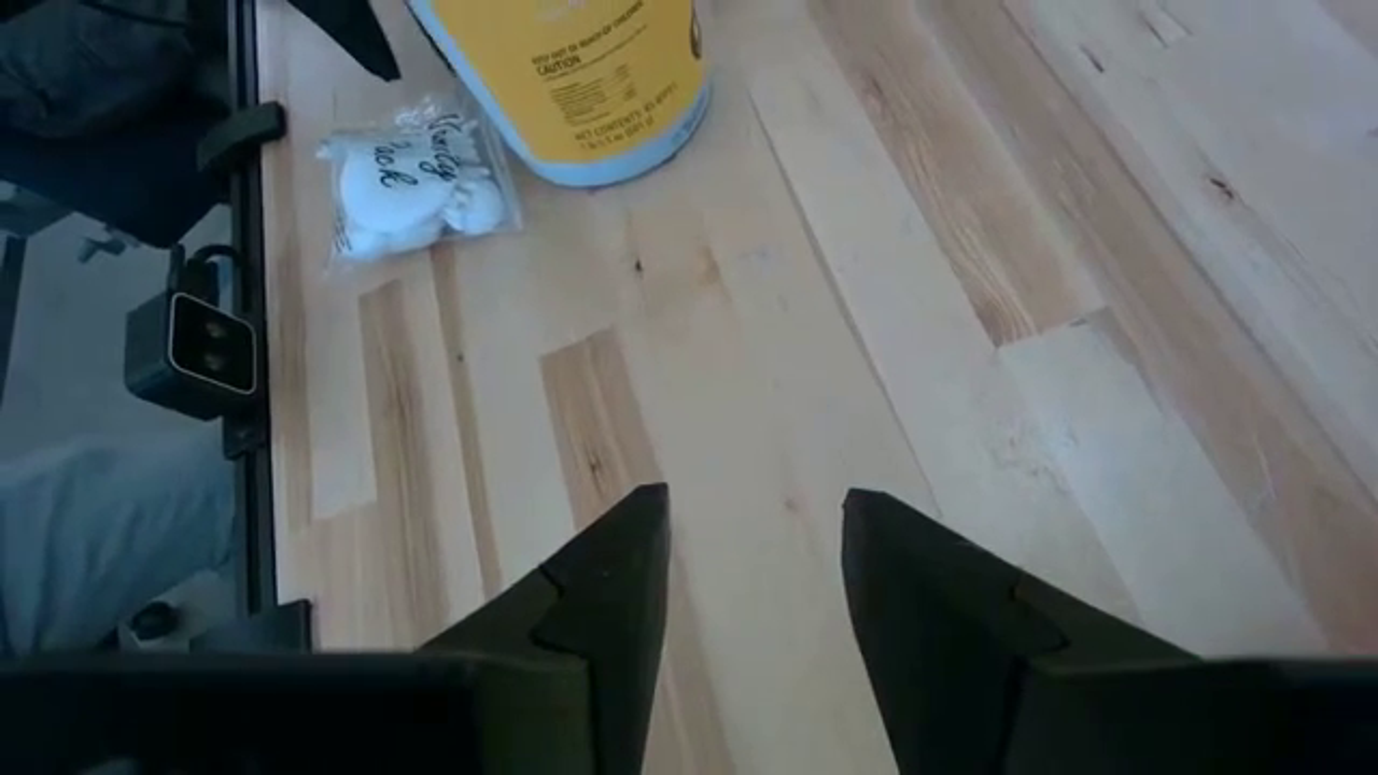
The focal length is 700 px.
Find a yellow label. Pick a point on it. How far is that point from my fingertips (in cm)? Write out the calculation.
Where the fingertips would meet: pixel (756, 509), depth ≈ 10.9 cm
Yellow label: pixel (586, 63), depth ≈ 27.3 cm
Ahead = object depth - fingertip depth = 27.3 - 10.9 = 16.4 cm
Right of the fingertips ≈ -5.1 cm
Down from the fingertips ≈ -14.6 cm
Total distance = sqrt(ahead^2 + right^2 + down^2) = sqrt(16.4^2 + (-5.1)^2 + (-14.6)^2) = 22.5 cm
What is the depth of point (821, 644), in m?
0.243
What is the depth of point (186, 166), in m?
0.995
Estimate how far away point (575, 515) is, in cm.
28.4
